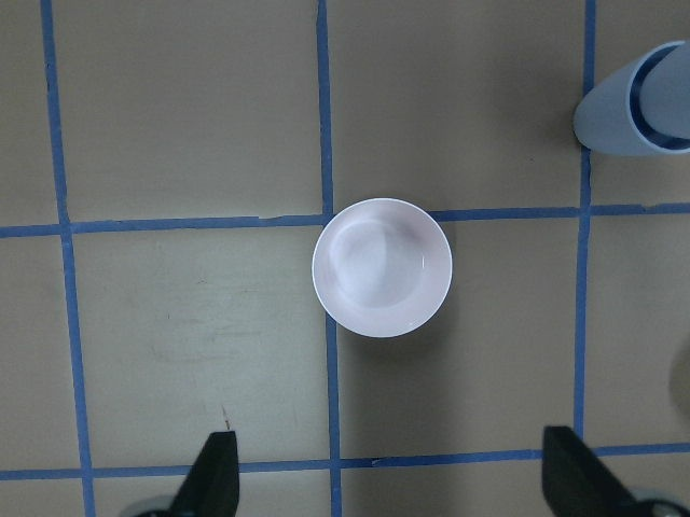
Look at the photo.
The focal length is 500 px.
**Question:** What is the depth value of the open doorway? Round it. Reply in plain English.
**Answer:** This image doesn't seem to have an open doorway in it.

